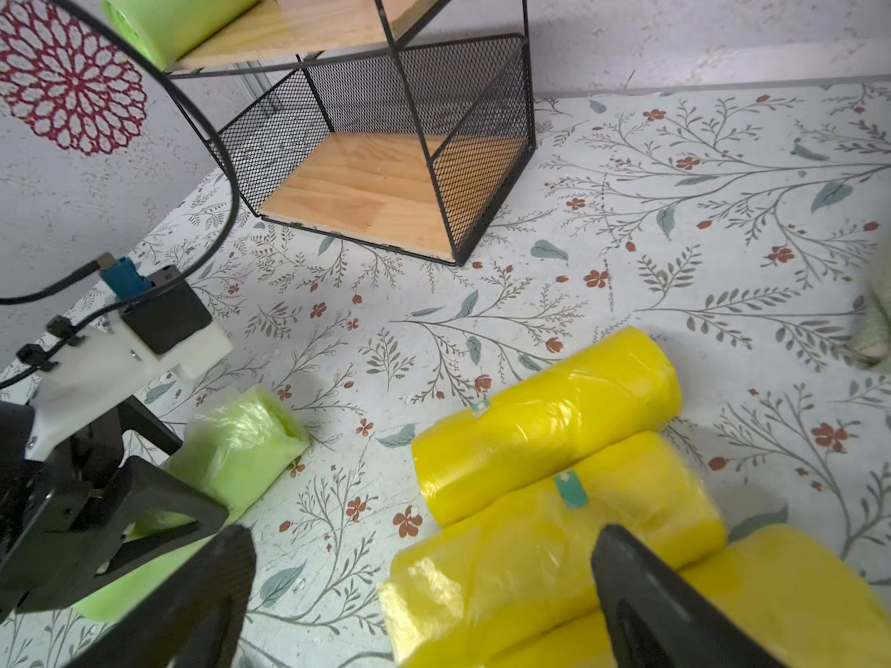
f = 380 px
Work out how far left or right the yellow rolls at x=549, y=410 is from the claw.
right by 0.061 metres
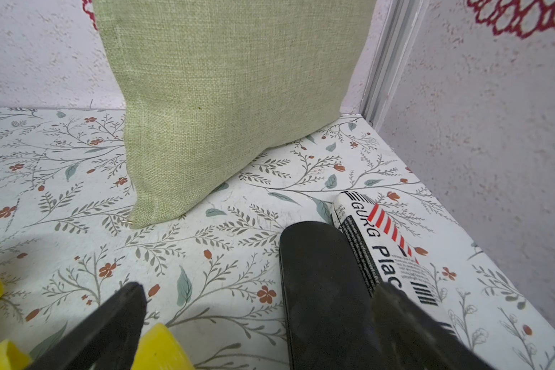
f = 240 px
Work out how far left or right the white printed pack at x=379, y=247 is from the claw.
right by 0.102 metres
